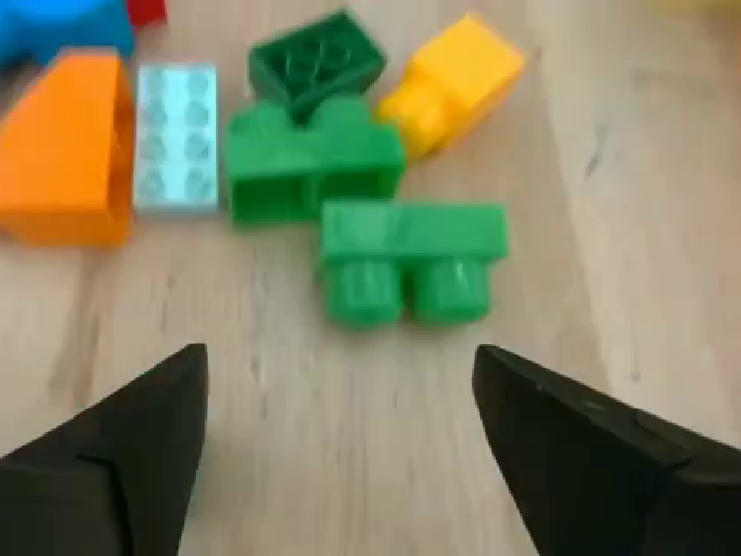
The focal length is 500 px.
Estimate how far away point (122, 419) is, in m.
0.071
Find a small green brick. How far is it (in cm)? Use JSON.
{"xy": [323, 61], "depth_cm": 19.8}
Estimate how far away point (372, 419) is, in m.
0.174
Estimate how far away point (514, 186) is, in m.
0.212
